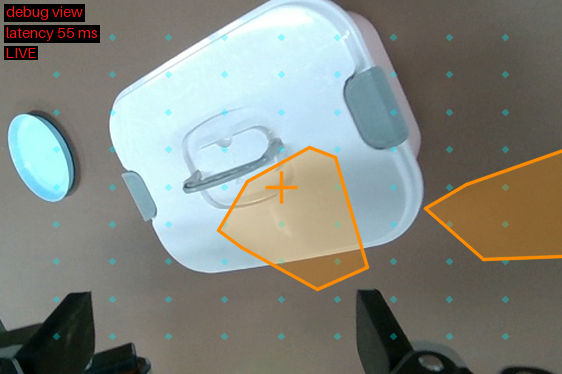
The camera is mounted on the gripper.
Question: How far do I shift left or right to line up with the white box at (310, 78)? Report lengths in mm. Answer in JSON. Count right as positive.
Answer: {"right_mm": 61}

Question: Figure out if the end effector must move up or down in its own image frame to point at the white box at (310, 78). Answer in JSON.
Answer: {"estimate": "up"}

